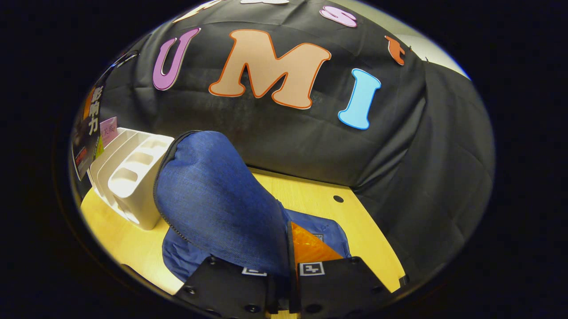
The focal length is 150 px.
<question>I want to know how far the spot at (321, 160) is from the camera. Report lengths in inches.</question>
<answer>Looks like 22.5 in.</answer>
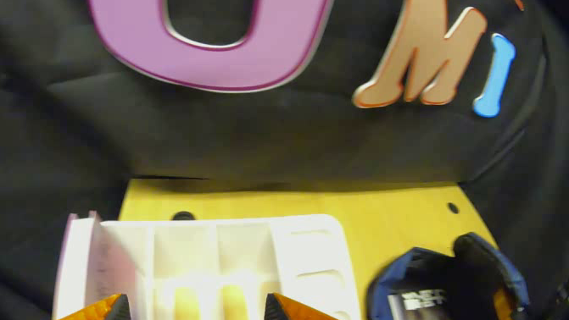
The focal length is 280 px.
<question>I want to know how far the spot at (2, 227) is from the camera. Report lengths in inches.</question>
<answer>Looks like 10.8 in.</answer>
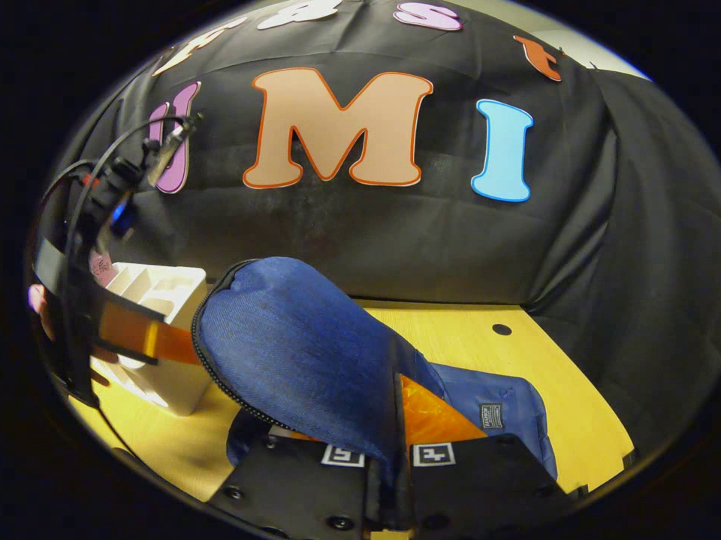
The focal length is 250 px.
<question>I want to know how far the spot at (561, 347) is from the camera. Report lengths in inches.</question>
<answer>Looks like 25.6 in.</answer>
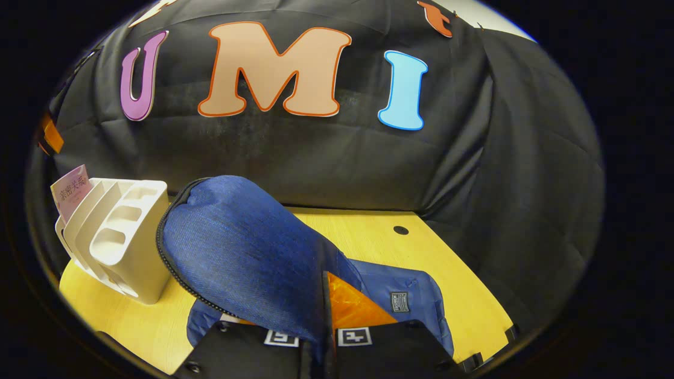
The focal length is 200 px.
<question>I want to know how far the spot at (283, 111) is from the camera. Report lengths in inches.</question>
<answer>Looks like 16.4 in.</answer>
